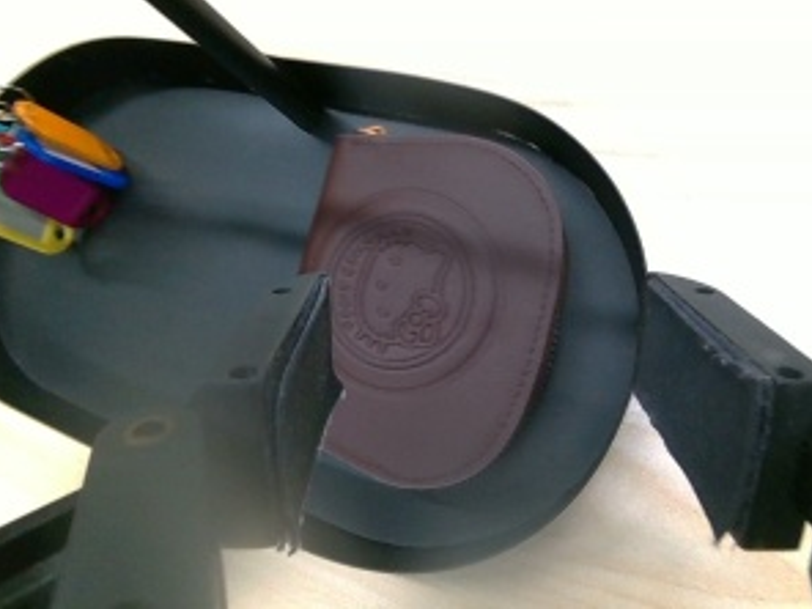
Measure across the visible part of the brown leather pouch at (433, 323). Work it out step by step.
Actual size ≈ 10.5 cm
Endpoints: (433, 138), (433, 486)
Size in the image = 486 − 138 = 348 px
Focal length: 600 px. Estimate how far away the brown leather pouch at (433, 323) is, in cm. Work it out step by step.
Depth = focal length × actual size / size in the image = 600 × 10.5 / 348 = 18.1 cm
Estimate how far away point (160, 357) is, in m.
0.24
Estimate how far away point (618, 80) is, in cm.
21.2
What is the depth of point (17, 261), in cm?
27.5
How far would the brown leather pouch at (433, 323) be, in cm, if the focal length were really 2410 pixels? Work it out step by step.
Depth = focal length × actual size / size in the image = 2410 × 10.5 / 348 = 72.7 cm
